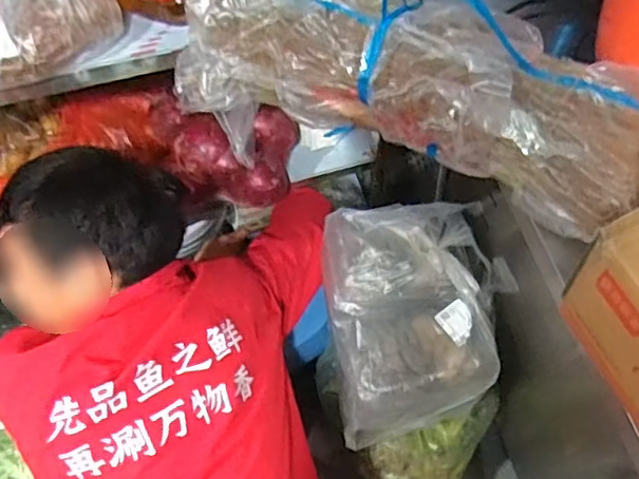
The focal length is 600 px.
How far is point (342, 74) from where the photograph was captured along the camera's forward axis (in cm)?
72.8

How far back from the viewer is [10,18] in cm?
82.8

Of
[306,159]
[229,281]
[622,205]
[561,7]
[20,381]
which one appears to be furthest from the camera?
[306,159]

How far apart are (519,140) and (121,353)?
1.742ft

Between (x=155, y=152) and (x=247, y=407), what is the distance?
1.939 ft

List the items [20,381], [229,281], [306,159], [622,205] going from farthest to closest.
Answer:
[306,159]
[229,281]
[20,381]
[622,205]

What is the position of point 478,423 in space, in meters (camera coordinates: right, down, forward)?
(0.294, 0.340, 1.062)

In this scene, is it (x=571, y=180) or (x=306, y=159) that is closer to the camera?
(x=571, y=180)

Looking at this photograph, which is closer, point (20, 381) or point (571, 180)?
point (571, 180)

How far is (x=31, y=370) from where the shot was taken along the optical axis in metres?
0.731

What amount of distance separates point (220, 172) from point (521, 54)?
23.99 inches

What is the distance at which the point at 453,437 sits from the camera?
40.25 inches

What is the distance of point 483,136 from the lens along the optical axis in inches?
25.89

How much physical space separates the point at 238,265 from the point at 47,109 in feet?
1.689

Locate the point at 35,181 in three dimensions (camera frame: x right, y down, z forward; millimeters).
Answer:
(-345, -68, 795)

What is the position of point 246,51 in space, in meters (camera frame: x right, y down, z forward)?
(-0.088, -0.235, 0.793)

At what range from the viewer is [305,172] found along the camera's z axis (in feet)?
4.115

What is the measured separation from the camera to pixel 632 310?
1.769 feet

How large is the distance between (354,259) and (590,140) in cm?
42.6

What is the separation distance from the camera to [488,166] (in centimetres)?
71.4

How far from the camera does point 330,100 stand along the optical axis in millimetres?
767

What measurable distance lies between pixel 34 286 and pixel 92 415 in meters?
0.187

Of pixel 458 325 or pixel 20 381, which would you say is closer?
pixel 20 381
